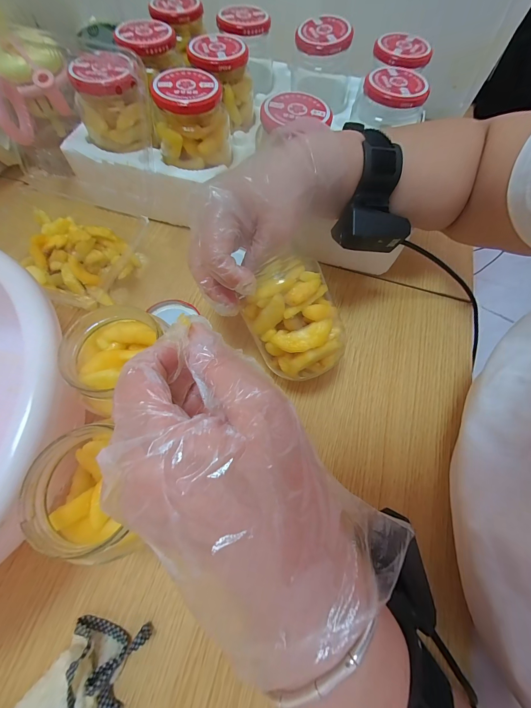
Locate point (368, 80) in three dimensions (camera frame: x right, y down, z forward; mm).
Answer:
(115, -304, 308)

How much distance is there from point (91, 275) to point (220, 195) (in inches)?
8.40

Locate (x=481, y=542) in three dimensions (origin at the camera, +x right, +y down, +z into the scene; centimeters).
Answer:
(14.1, 12.3, 18.0)

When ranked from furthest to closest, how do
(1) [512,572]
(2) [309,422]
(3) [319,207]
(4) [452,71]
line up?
(4) [452,71] → (2) [309,422] → (3) [319,207] → (1) [512,572]

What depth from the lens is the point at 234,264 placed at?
0.207 meters

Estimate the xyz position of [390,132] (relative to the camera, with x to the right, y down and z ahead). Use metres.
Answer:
(0.110, -0.194, 0.243)

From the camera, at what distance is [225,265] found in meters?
0.203

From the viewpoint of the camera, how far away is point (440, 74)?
0.434 meters

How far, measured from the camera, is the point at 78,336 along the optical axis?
0.197 m

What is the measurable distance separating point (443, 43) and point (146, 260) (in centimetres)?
64.0

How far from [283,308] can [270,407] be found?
0.132 metres

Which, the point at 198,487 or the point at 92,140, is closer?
the point at 198,487

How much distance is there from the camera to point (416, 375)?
31.0 centimetres

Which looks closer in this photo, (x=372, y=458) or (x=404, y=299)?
(x=372, y=458)

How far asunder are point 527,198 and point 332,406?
23.8cm

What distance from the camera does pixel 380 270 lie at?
1.159 ft

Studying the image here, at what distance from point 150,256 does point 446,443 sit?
409 millimetres

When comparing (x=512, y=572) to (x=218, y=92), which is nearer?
(x=512, y=572)

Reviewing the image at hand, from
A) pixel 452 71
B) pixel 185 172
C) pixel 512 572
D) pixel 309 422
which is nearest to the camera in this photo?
pixel 512 572

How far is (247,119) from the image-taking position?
0.375 m

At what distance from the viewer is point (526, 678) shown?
0.459 ft

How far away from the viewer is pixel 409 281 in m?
0.361

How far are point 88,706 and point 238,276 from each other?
0.313 m
